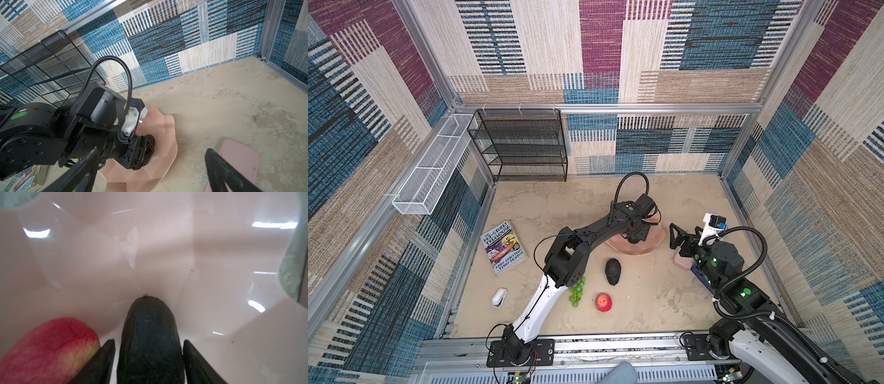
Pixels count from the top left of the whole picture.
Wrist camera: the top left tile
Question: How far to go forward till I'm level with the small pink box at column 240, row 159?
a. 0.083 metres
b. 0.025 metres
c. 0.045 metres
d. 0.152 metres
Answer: a

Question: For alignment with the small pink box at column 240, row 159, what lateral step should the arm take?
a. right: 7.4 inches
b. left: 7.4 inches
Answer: a

